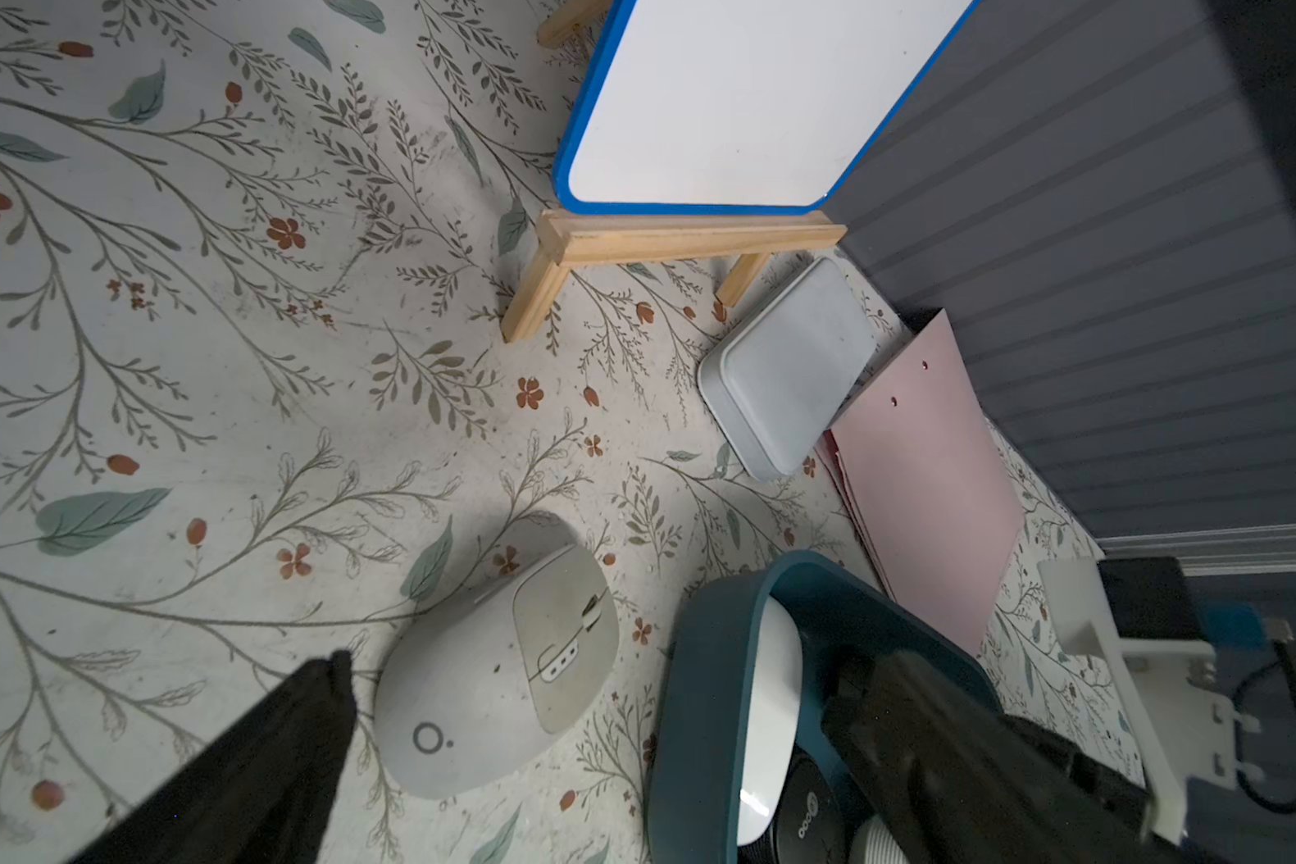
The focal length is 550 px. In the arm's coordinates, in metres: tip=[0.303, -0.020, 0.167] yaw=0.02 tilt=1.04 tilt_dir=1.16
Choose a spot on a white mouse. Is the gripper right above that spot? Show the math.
White mouse: pixel (498, 667)
Going straight down, the gripper lands at: (368, 663)
Gap right in the picture ≈ 0.036 m
Gap up in the picture ≈ -0.002 m
Picture right, in the arm's axes = (cos(yaw), sin(yaw)) = (cos(0.02), sin(0.02)) = (1.000, 0.020)
Picture up, in the arm's axes = (-sin(yaw), cos(yaw)) = (-0.020, 1.000)
Move = gap right * picture right + gap up * picture up = 0.036 * (1.000, 0.020) + (-0.002) * (-0.020, 1.000) = (0.036, -0.001) m
New position = tip + move = (0.303, -0.020) + (0.036, -0.001) = (0.339, -0.021) m
Length of the move = sqrt(0.036^2 + (-0.001)^2) = 0.036 m
Lined up (within 0.02 m)? 0.036 >= 0.02, so no
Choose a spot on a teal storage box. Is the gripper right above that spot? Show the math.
Teal storage box: pixel (848, 620)
Going straight down, the gripper lands at: (368, 663)
Gap right in the picture ≈ 0.265 m
Gap up in the picture ≈ 0.018 m
Picture right, in the arm's axes = (cos(yaw), sin(yaw)) = (cos(0.02), sin(0.02)) = (1.000, 0.020)
Picture up, in the arm's axes = (-sin(yaw), cos(yaw)) = (-0.020, 1.000)
Move = gap right * picture right + gap up * picture up = 0.265 * (1.000, 0.020) + 0.018 * (-0.020, 1.000) = (0.265, 0.023) m
New position = tip + move = (0.303, -0.020) + (0.265, 0.023) = (0.568, 0.003) m
Length of the move = sqrt(0.265^2 + 0.023^2) = 0.266 m
Lined up (within 0.02 m)? 0.266 >= 0.02, so no
